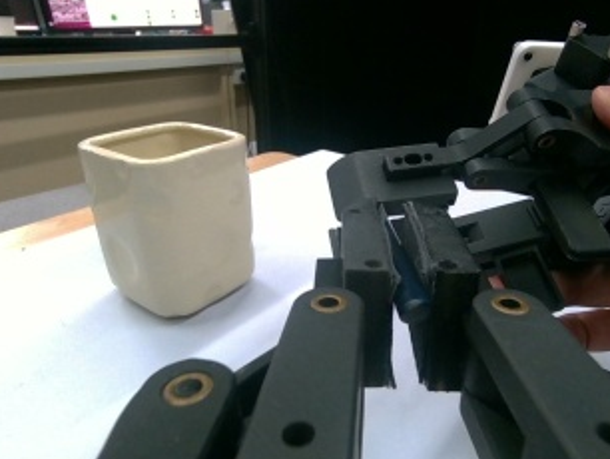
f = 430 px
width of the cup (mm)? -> About 95 millimeters, judging by the image.
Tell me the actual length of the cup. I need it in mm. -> close to 136 millimeters
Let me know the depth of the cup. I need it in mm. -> Close to 245 millimeters.
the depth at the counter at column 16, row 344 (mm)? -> 259 millimeters.
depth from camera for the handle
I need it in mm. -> Maybe 85 millimeters.
